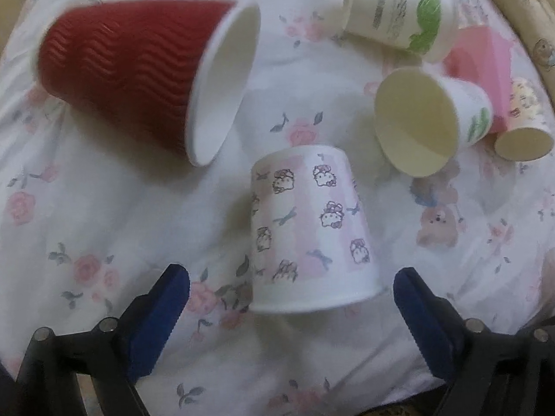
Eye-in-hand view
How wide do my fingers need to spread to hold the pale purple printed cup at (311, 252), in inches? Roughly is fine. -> roughly 2 in
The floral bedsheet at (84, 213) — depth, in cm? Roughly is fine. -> About 13 cm from the camera.
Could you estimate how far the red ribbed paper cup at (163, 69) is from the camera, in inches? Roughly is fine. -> 3 in.
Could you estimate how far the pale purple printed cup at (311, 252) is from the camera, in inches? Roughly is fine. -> Close to 4 in.
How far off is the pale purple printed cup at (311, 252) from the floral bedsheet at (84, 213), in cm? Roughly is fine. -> roughly 13 cm
